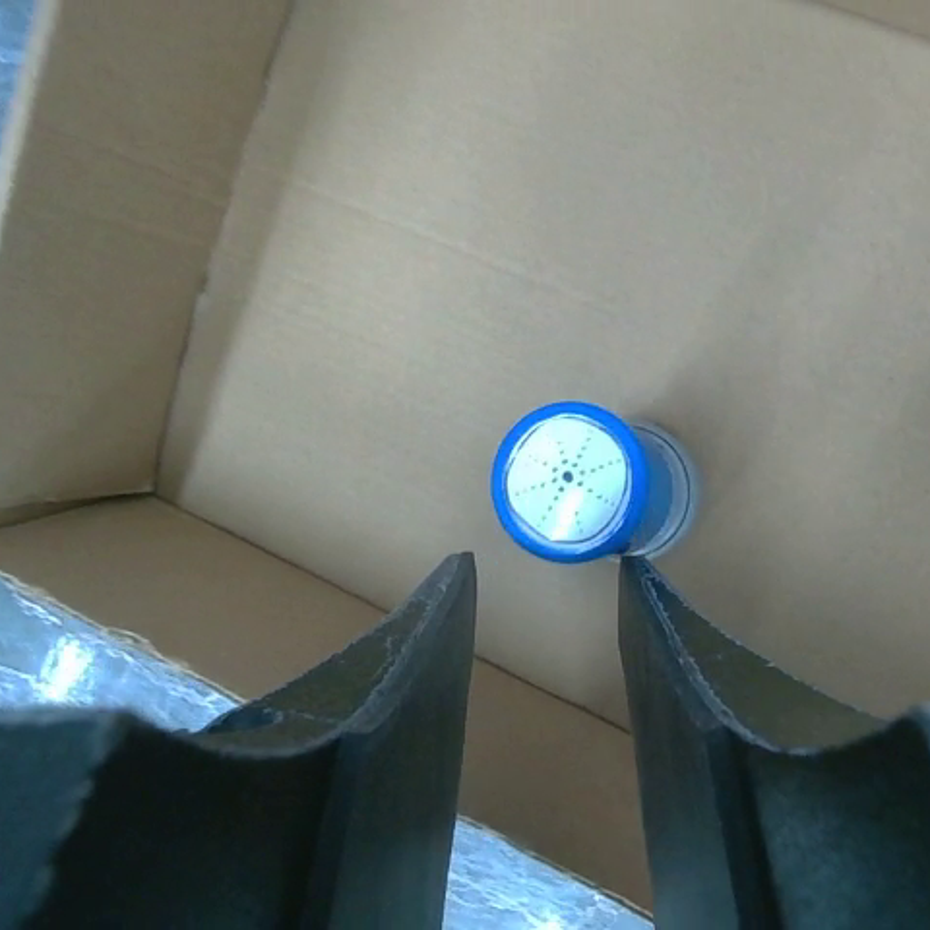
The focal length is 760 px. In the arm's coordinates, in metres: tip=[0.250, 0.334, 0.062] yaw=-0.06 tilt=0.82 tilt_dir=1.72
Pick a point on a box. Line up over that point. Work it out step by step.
Box: at (299, 243)
Where the gripper would land: (587, 536)
Gap right in the picture ≈ -0.078 m
Gap up in the picture ≈ 0.077 m
Picture right, in the arm's axes = (cos(yaw), sin(yaw)) = (cos(-0.06), sin(-0.06)) = (0.998, -0.060)
Picture up, in the arm's axes = (-sin(yaw), cos(yaw)) = (0.060, 0.998)
Move = gap right * picture right + gap up * picture up = -0.078 * (0.998, -0.060) + 0.077 * (0.060, 0.998) = (-0.073, 0.082) m
Goal = tip + move = (0.250, 0.334) + (-0.073, 0.082) = (0.177, 0.416) m
Distance to move = sqrt((-0.073)^2 + 0.082^2) = 0.110 m
Lined up to begin with (within 0.02 m)? 0.110 >= 0.02, so no
